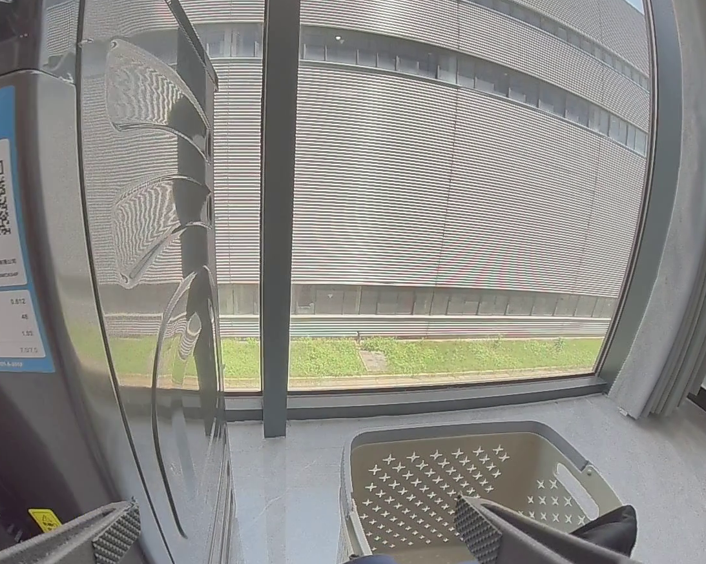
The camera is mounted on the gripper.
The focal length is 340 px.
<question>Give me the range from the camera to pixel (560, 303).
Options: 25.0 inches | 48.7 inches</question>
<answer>48.7 inches</answer>
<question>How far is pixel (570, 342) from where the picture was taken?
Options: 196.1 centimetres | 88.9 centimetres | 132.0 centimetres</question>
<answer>132.0 centimetres</answer>
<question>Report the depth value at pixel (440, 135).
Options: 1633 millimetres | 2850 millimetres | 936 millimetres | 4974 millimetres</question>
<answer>936 millimetres</answer>
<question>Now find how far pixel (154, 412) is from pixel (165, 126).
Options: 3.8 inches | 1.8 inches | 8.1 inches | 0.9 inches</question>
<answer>8.1 inches</answer>
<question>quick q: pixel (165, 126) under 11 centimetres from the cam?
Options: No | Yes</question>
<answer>No</answer>
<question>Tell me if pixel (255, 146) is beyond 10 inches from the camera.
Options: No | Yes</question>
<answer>Yes</answer>
